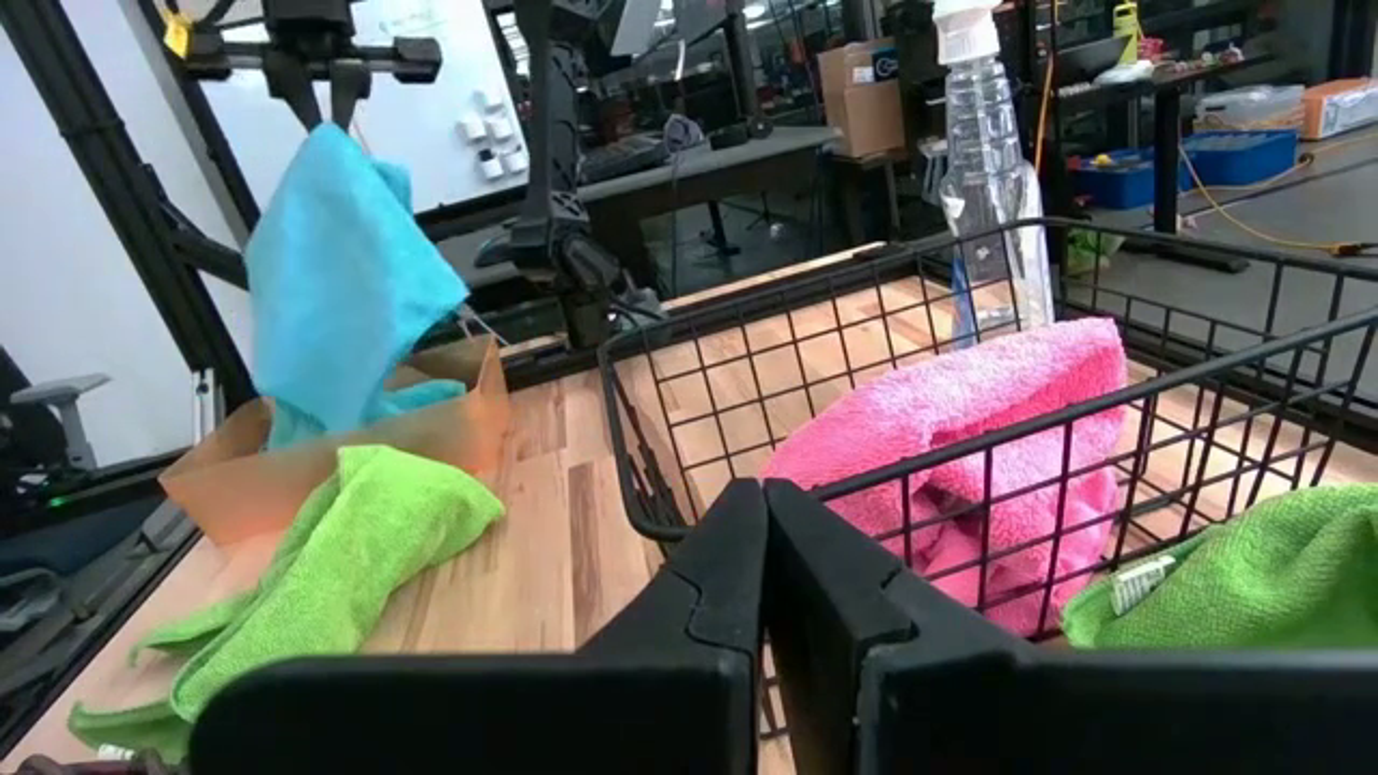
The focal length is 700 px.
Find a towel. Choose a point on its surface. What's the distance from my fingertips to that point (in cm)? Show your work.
Where the fingertips would meet: at (769, 509), depth ≈ 10.9 cm
Towel: at (330, 268), depth ≈ 51.6 cm
Ahead = object depth - fingertip depth = 51.6 - 10.9 = 40.7 cm
Right of the fingertips ≈ -28.6 cm
Down from the fingertips ≈ -10.9 cm
Straight-line distance = √(ahead² + right² + down²) = √(40.7² + (-28.6)² + (-10.9)²) = 50.9 cm
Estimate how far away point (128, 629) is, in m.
0.483
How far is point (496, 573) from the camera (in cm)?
43.6
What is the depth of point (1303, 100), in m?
3.706
